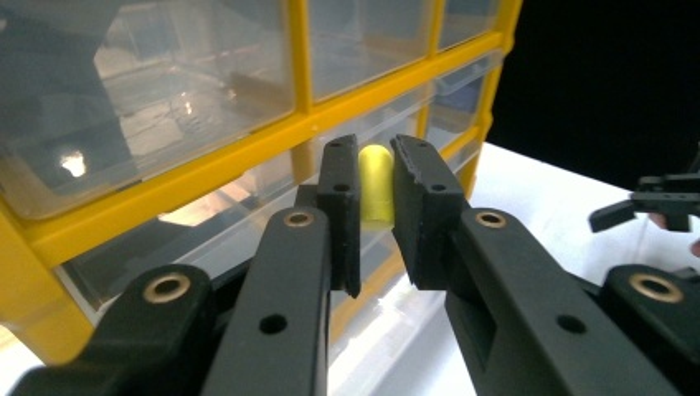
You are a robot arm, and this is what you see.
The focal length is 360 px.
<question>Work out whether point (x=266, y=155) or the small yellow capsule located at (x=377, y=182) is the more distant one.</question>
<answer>Point (x=266, y=155)</answer>
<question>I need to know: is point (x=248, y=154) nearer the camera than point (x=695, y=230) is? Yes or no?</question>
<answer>Yes</answer>
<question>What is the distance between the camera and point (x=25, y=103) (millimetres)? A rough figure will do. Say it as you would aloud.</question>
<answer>One hundred five millimetres</answer>
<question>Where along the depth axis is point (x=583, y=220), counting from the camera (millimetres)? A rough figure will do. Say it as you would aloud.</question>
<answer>Four hundred fifty-four millimetres</answer>
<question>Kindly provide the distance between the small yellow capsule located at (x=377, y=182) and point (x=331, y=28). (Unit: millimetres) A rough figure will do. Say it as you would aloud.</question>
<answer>One hundred fifteen millimetres</answer>
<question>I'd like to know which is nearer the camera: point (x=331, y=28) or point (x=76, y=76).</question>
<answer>Point (x=76, y=76)</answer>
